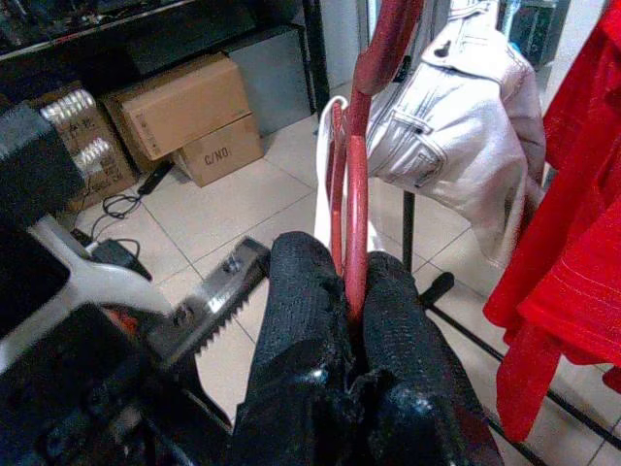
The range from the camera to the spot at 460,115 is 45.0 cm.
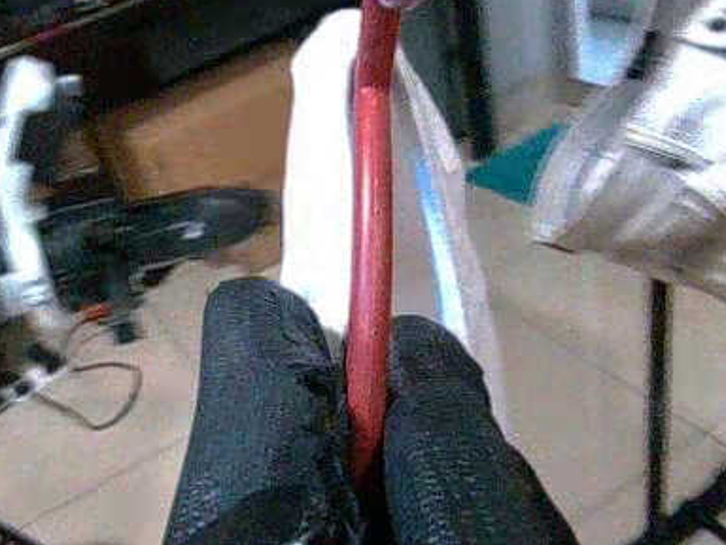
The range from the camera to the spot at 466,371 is 8.2 cm.
